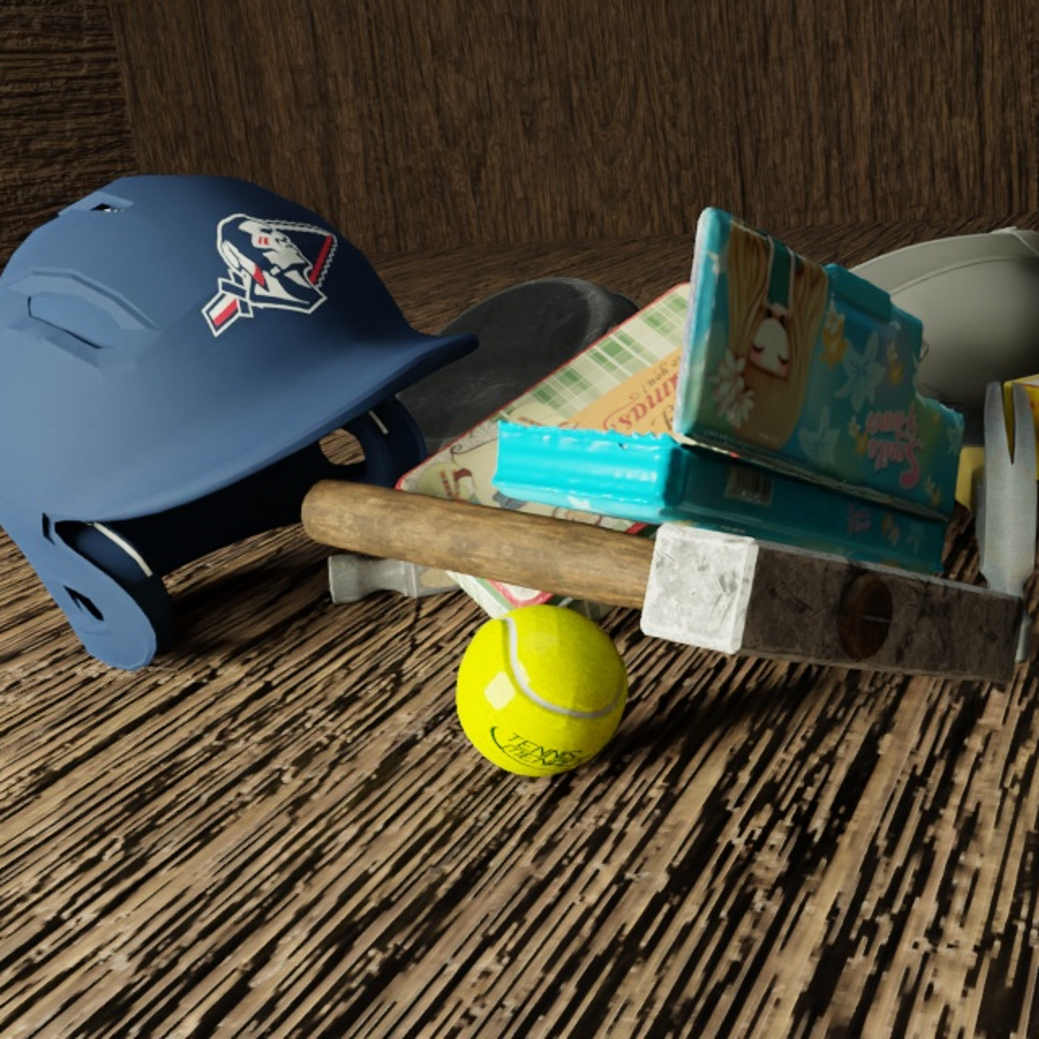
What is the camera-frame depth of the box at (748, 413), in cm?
65.1
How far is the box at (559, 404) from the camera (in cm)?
74.8
